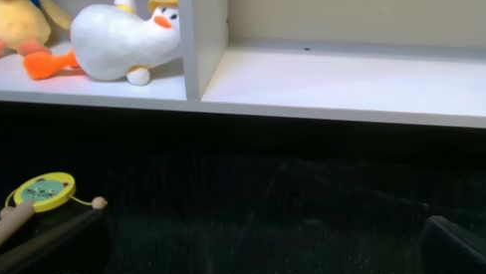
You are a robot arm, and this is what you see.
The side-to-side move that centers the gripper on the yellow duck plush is 30.3 cm left.
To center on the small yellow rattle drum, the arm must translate left.
